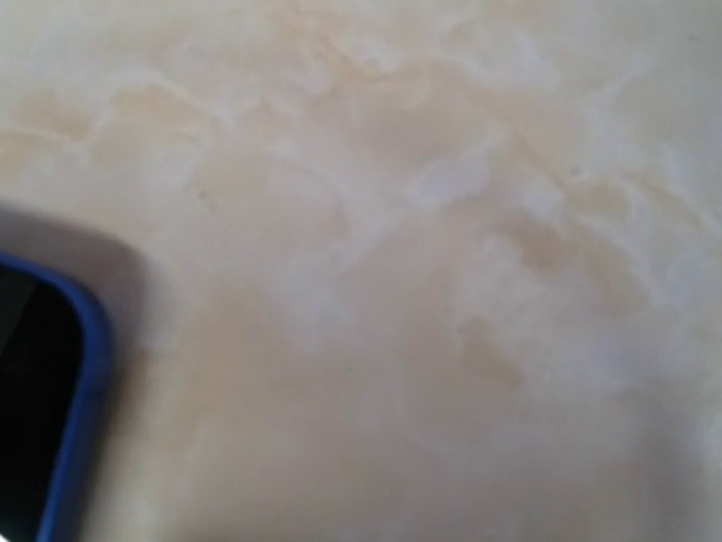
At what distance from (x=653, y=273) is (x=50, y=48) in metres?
0.11

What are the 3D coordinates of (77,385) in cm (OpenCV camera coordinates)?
(-4.1, 1.7, 9.7)

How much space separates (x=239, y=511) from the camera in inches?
4.03

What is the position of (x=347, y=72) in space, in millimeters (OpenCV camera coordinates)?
(-2, -32, 109)

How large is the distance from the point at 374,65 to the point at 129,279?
0.05m

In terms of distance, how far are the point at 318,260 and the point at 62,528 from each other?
0.06 meters

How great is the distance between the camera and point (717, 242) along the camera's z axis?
102 mm

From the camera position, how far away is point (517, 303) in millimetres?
103

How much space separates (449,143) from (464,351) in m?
0.03

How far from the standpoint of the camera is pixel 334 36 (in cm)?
11.0

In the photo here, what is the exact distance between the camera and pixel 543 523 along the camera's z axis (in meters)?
0.10

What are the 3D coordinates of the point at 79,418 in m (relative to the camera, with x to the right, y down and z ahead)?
(-0.041, 0.022, 0.097)

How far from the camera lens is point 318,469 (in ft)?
0.34

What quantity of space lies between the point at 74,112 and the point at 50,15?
0.067ft

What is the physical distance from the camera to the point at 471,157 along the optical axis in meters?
0.11

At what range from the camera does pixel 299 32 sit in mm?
111

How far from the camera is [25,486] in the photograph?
96 millimetres

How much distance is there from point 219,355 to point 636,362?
0.06 meters
